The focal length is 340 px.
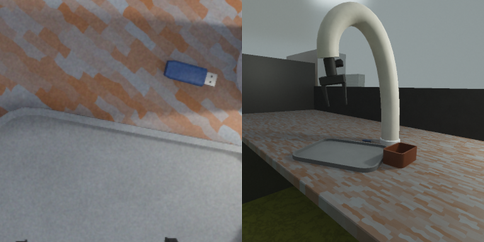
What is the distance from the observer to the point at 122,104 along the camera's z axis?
1.074ft

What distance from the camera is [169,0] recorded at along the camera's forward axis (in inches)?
12.99

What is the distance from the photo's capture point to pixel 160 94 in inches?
13.18

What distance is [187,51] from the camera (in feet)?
1.11

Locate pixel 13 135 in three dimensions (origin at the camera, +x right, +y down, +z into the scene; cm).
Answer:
(-10.0, 1.3, 30.4)

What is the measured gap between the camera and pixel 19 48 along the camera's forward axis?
0.30 metres

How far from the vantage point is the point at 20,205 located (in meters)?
0.31

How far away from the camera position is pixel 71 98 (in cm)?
31.6

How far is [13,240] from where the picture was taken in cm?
31.0

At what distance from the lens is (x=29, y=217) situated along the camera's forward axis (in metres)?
0.31
